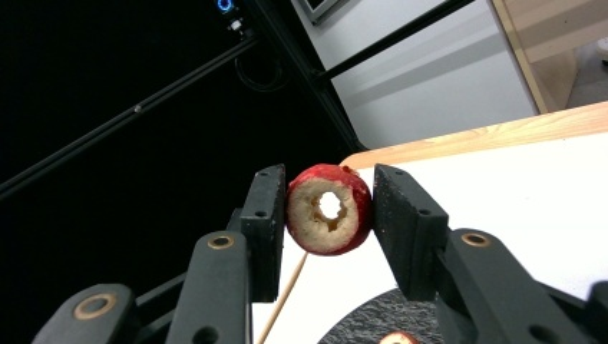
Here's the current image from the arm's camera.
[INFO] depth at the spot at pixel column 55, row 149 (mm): 1054
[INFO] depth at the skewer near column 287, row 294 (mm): 360
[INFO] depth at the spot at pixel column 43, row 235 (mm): 1026
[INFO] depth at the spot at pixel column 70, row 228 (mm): 1070
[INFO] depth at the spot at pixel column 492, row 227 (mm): 261
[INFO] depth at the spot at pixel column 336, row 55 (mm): 1696
